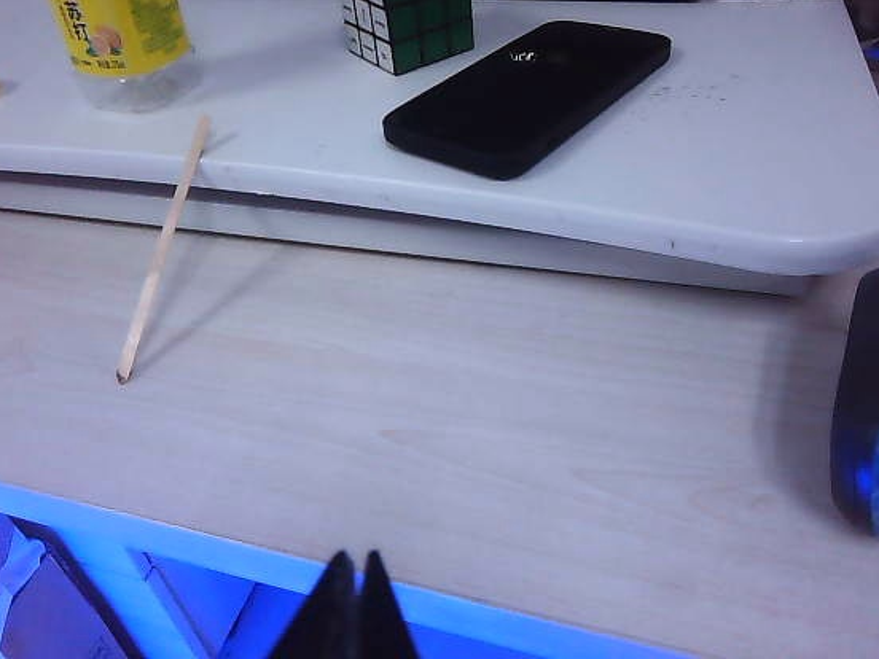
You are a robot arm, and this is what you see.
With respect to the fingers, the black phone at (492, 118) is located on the right.
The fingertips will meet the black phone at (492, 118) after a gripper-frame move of 3.3 cm to the right, 3.5 cm down and 27.2 cm forward.
